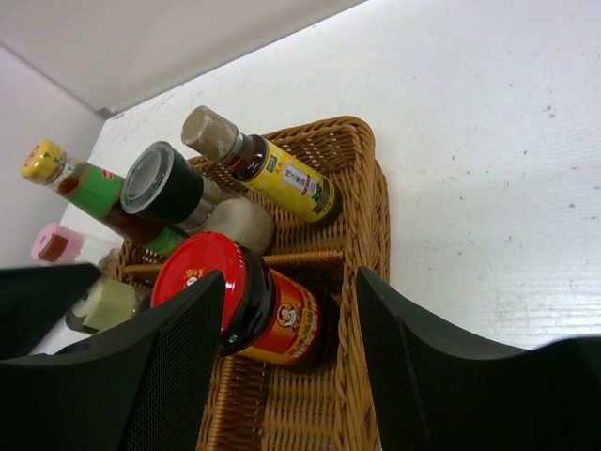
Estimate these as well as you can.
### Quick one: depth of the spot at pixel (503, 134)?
approximately 29.7 centimeters

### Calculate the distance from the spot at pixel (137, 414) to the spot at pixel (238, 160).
approximately 20.1 centimeters

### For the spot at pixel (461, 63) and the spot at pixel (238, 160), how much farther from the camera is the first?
approximately 9.5 centimeters

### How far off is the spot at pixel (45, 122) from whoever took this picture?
approximately 74.6 centimeters

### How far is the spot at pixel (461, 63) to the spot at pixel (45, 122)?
approximately 78.7 centimeters

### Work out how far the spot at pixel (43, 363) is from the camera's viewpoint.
approximately 5.6 centimeters

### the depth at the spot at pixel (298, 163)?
approximately 29.1 centimeters

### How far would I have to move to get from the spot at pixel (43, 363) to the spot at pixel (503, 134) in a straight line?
approximately 32.9 centimeters

